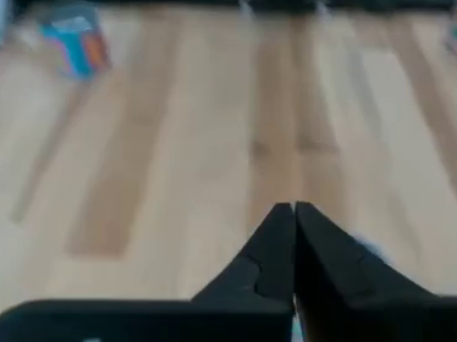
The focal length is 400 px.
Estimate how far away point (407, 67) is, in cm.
45.1
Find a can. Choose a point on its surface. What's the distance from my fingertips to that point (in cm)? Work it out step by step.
Where the fingertips would meet: pixel (291, 223), depth ≈ 10.9 cm
Can: pixel (71, 33), depth ≈ 40.9 cm
Ahead = object depth − fingertip depth = 40.9 − 10.9 = 30.0 cm
Right of the fingertips ≈ -19.8 cm
Down from the fingertips ≈ -14.5 cm
Distance = √(ahead² + right² + down²) = √(30.0² + (-19.8)² + (-14.5)²) = 38.8 cm
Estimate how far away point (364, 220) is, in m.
0.304
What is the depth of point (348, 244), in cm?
7.9
